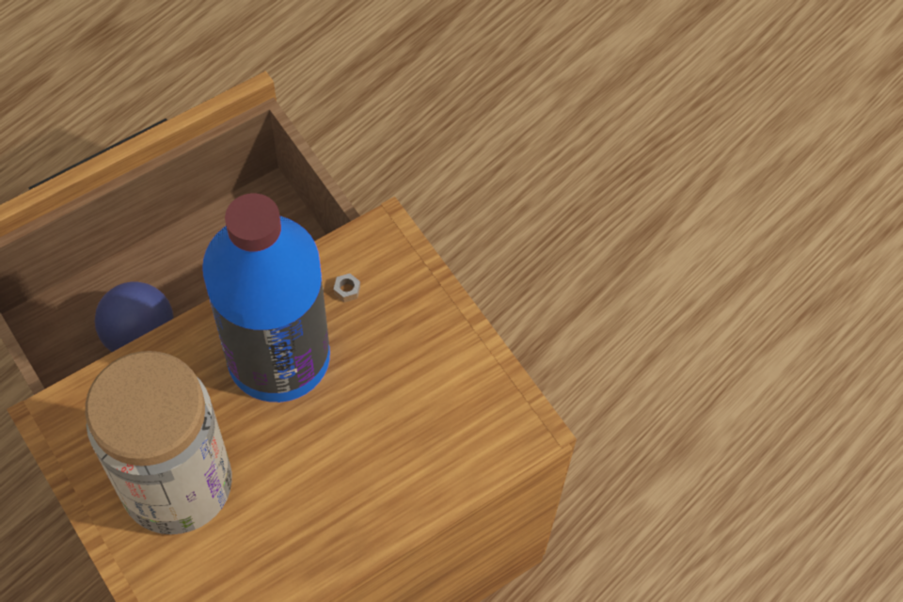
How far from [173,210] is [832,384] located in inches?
22.36

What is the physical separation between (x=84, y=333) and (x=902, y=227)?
72.1cm

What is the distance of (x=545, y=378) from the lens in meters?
1.224

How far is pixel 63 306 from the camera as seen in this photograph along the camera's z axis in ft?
3.598

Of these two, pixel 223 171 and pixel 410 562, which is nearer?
pixel 410 562

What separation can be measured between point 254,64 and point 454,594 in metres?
0.565

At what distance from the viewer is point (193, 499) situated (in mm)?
853

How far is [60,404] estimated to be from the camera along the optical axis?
93.7cm

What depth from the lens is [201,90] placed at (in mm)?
1350

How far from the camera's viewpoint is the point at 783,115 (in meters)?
1.354

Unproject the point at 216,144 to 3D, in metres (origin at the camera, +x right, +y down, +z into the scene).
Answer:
(-0.176, -0.117, 1.082)

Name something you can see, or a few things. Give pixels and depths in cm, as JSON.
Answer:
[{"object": "ball", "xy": [130, 313], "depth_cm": 103.3}, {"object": "bottle", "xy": [267, 301], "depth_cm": 82.6}]

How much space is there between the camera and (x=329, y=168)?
51.73 inches

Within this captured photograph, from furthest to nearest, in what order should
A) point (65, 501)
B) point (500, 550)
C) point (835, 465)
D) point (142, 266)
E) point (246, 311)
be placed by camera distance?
point (835, 465), point (142, 266), point (500, 550), point (65, 501), point (246, 311)

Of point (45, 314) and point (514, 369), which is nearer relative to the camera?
point (514, 369)

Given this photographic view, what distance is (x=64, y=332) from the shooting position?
108.7 centimetres

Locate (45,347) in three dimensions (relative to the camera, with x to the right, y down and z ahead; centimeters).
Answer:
(-30.3, 3.5, 108.1)

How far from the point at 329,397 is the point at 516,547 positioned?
21.1 centimetres
